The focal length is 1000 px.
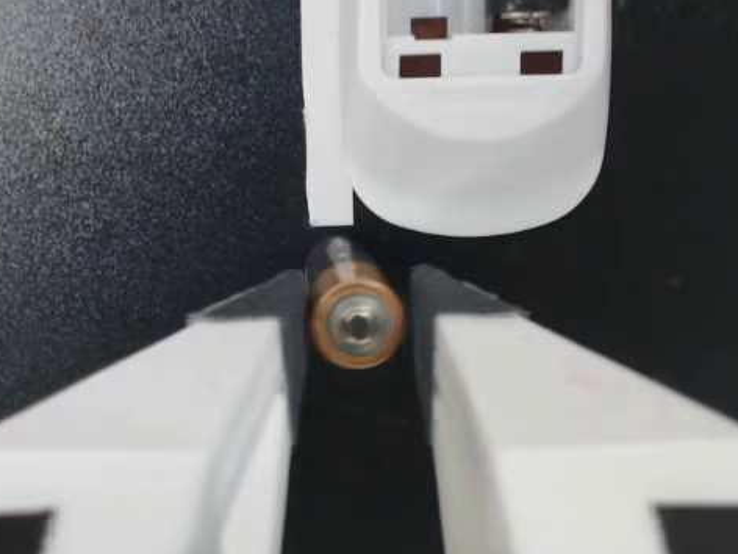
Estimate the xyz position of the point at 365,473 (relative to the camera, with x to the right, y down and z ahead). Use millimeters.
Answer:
(-1, 41, 206)

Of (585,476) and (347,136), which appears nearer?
(585,476)

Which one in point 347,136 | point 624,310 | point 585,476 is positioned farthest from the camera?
point 624,310

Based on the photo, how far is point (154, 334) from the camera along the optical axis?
0.653ft

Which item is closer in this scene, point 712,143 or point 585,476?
point 585,476

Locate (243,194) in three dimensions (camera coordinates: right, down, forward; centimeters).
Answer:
(-2.4, -1.6, 19.4)

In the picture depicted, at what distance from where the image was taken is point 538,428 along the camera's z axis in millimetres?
71

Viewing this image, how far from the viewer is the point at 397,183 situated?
179 millimetres

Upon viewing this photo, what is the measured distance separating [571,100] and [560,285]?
0.144ft

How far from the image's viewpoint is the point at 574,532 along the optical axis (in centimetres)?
6.0

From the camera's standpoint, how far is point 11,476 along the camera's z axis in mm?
66

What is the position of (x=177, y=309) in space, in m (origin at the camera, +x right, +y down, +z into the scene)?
(-0.038, 0.006, 0.198)

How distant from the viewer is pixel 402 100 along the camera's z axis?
16.7 centimetres

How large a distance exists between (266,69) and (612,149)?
2.66 inches

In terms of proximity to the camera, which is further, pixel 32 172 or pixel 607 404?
pixel 32 172

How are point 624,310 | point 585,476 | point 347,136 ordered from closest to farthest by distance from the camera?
1. point 585,476
2. point 347,136
3. point 624,310

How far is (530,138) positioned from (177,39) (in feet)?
0.226

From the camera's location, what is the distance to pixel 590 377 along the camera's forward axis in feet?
0.268

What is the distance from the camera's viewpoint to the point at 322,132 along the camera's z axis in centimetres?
19.1

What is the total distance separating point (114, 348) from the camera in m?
0.200
